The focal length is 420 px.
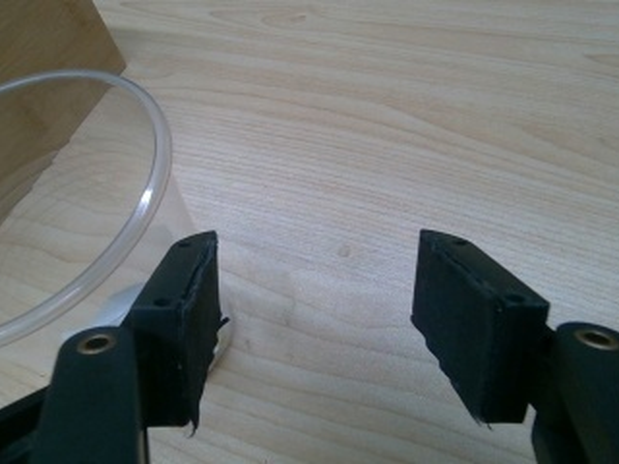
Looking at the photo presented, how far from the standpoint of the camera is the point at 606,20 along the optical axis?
0.750 ft

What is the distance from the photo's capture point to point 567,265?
0.16 m

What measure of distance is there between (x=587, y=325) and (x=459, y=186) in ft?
0.39

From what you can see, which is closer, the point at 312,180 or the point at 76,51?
the point at 312,180

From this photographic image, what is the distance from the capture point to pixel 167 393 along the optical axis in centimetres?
7.0

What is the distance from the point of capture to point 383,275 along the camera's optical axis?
0.543ft

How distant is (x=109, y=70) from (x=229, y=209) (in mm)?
131

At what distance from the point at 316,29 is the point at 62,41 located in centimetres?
14.0

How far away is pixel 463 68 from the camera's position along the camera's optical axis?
0.22 m

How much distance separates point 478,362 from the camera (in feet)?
0.25

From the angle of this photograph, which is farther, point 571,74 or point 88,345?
point 571,74

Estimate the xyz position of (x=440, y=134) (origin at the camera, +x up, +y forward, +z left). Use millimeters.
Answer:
(45, 200, -60)

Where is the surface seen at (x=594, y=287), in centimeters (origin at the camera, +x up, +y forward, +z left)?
(-2.0, 15.7, -10.2)

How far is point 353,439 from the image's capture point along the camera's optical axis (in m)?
0.14

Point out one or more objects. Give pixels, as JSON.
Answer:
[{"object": "glass", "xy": [151, 194]}]

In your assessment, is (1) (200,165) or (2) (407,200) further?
(1) (200,165)

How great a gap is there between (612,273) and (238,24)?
238mm

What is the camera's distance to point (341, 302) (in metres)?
0.16
